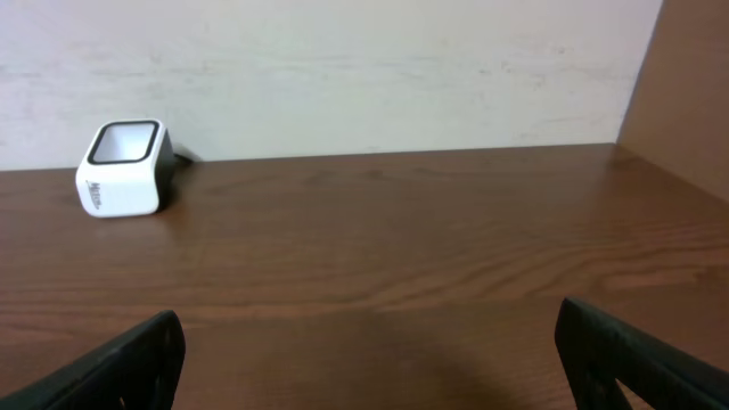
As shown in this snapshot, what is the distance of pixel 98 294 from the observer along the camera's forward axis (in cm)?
33.8

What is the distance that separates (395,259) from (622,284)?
220 mm

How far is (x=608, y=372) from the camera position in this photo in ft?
0.253

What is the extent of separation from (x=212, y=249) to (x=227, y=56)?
0.952 feet

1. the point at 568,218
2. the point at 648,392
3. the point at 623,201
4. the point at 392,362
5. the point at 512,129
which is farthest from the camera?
the point at 512,129

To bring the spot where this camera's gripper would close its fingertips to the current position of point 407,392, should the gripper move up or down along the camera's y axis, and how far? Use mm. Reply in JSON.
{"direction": "down", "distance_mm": 98}

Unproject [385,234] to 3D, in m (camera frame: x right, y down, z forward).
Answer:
(0.028, 0.035, 0.422)

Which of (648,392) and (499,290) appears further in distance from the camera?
(499,290)

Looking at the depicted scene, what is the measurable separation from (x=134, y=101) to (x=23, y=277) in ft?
0.938

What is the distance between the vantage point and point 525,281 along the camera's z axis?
356mm

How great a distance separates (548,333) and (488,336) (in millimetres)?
52

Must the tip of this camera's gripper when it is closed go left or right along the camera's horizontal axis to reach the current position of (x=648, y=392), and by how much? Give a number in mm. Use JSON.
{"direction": "right", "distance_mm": 52}

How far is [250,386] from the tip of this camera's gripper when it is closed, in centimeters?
20.8

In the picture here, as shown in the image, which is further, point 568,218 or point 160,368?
point 568,218

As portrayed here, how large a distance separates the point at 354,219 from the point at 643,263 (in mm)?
311

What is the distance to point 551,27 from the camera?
0.556 meters

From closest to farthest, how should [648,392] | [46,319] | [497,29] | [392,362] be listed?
[648,392] < [392,362] < [46,319] < [497,29]

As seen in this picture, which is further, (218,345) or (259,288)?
(259,288)

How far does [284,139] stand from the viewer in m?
0.593

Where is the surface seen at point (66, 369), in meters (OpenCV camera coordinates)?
(-0.052, 0.029, 0.064)

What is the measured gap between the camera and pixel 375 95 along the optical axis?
1.886 feet

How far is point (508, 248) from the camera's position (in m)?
0.401

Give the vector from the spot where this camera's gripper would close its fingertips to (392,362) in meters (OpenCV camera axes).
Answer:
(0.024, 0.086, 0.185)

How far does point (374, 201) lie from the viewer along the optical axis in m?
0.485

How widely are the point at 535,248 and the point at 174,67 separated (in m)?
0.530

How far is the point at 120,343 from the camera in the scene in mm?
73

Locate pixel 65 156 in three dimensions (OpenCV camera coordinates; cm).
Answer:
(-45.8, -7.2, 56.7)
